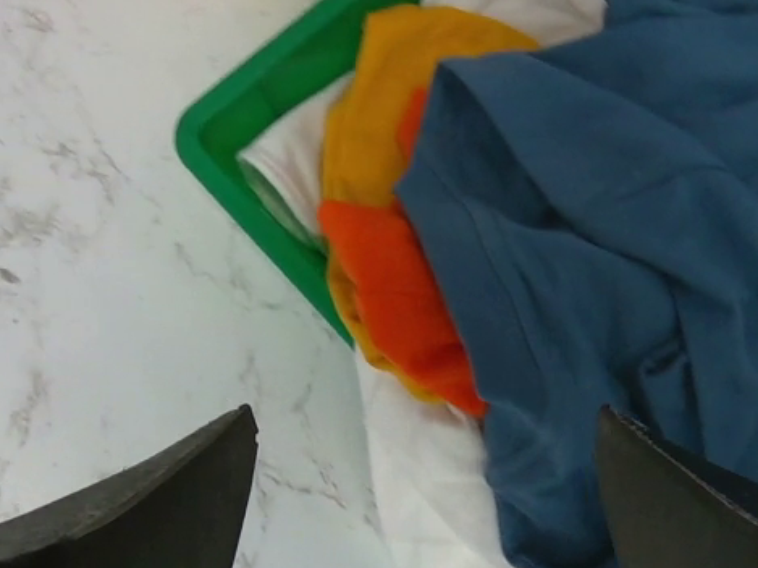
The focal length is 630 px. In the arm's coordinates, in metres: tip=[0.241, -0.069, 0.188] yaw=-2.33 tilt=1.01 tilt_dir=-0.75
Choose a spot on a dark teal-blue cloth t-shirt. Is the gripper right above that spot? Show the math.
Dark teal-blue cloth t-shirt: at (679, 214)
Where the gripper would land: (428, 428)
Gap right in the image ≈ 0.077 m
Gap up in the image ≈ 0.063 m
Image right, in the arm's axes = (cos(yaw), sin(yaw)) = (cos(-2.33), sin(-2.33)) = (-0.688, -0.725)
Image up, in the arm's axes = (-sin(yaw), cos(yaw)) = (0.725, -0.688)
Move = gap right × image right + gap up × image up = 0.077 × (-0.688, -0.725) + 0.063 × (0.725, -0.688) = (-0.007, -0.099) m
Goal = tip + move = (0.241, -0.069) + (-0.007, -0.099) = (0.234, -0.168) m
Length of the move = √((-0.007)² + (-0.099)²) = 0.099 m
Lined up (within 0.02 m)? 0.099 ≥ 0.02, so no
